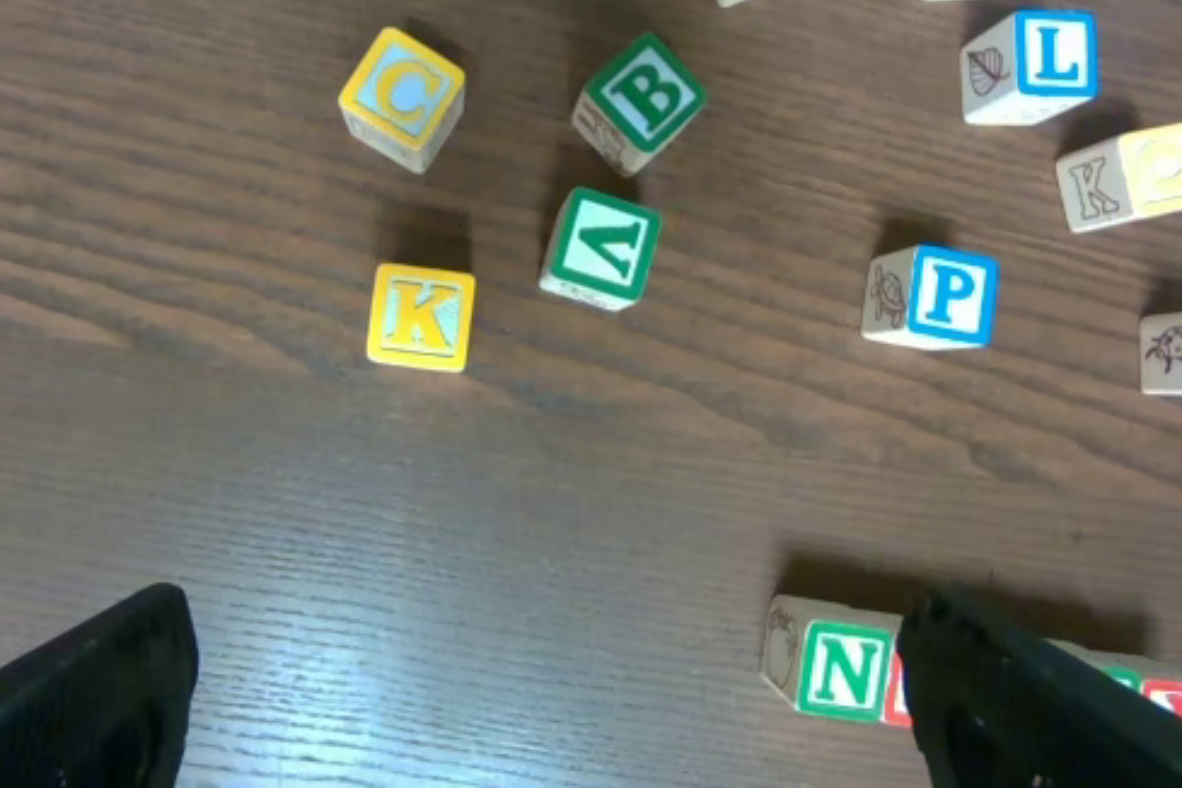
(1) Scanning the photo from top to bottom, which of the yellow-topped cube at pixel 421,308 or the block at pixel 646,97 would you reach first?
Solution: the block
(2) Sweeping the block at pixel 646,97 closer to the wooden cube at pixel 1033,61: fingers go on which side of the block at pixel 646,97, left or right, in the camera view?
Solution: left
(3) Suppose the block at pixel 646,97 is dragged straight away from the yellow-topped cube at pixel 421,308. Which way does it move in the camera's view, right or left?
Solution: right
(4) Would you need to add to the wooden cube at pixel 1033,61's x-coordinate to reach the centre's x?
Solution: no
